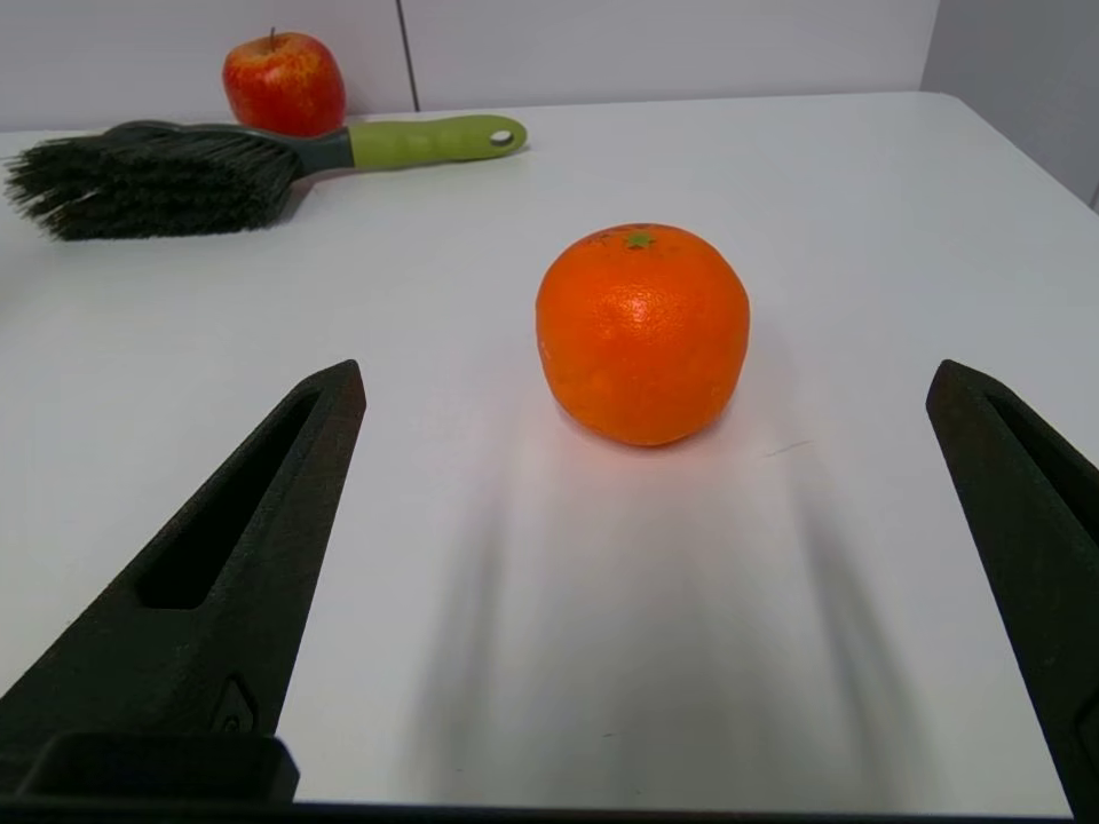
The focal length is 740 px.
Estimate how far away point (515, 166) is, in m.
0.488
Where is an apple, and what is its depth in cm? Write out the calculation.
Pixel: (281, 72)
Edge pixels: (223, 80), (344, 87)
Size in pixels = √((344 - 223)² + (87 - 80)²) = 121 px
Physical size ≈ 7.7 cm
Depth = focal length × physical size / size in pixels = 740 × 7.7 / 121 = 47.1 cm
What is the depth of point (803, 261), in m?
0.358
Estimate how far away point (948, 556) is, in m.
0.205
